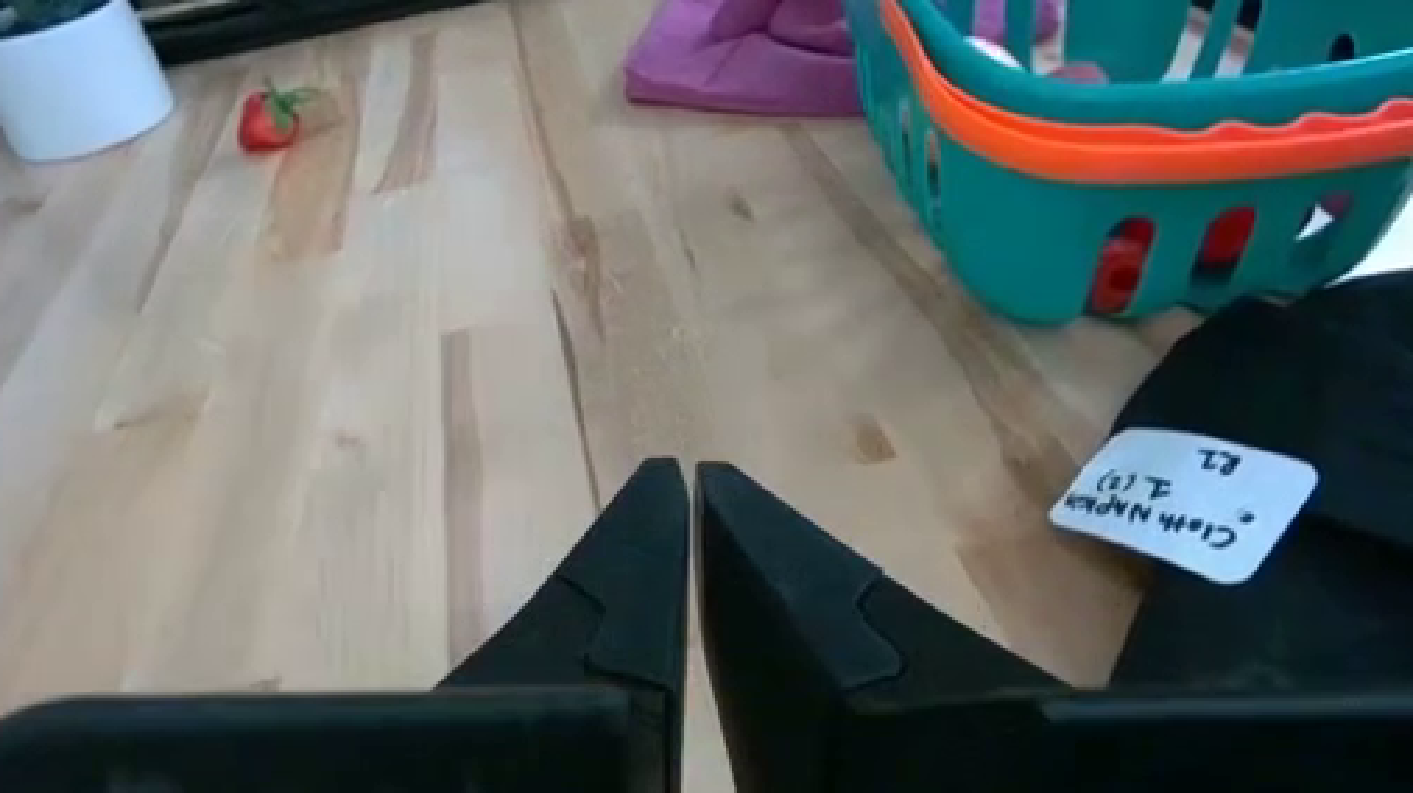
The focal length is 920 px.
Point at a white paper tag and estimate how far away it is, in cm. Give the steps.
Pixel: (1190, 498)
Opposite edges: (1090, 461), (1282, 529)
Span in the image = sqrt((1282 - 1090)**2 + (529 - 461)**2) = 204 px
Real span ~ 4.6 cm
Depth = focal length * real span / span in the image = 920 * 4.6 / 204 = 20.7 cm
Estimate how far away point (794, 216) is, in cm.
37.2
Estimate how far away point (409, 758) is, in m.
0.034
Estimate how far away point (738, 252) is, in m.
0.357
